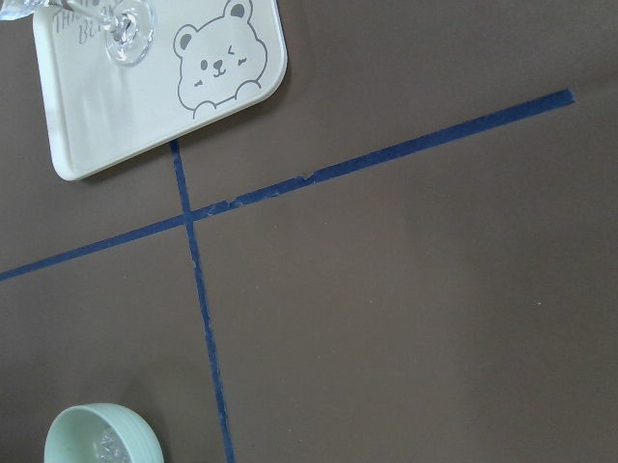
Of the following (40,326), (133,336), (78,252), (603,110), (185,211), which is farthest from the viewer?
(40,326)

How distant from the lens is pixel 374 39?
0.34m

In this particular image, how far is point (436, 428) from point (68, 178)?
1.449 feet

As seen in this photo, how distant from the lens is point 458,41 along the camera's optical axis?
0.31 m

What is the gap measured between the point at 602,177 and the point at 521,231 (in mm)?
56

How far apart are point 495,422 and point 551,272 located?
4.24 inches

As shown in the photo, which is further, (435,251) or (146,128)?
(146,128)

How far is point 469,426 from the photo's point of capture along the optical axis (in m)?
0.31

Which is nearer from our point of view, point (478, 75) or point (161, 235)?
point (478, 75)

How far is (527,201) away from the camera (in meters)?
0.29

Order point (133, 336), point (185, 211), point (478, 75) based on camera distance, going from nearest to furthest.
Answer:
1. point (478, 75)
2. point (185, 211)
3. point (133, 336)

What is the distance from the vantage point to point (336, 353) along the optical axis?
0.35 meters

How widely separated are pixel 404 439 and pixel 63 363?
0.40 meters

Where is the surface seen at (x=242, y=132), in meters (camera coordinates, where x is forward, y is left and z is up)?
(0.394, 0.059, 0.086)

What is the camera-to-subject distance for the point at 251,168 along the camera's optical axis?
390 millimetres

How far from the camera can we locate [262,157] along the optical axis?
385 millimetres

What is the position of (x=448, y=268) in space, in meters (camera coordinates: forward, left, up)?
(0.313, -0.097, -0.027)

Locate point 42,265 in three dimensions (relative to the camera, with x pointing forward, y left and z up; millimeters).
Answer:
(531, 318, -43)

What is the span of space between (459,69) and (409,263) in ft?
0.46

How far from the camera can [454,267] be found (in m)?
0.31

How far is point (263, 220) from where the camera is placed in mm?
385

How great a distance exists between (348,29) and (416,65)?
6.5 centimetres

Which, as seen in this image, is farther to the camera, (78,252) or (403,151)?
(78,252)
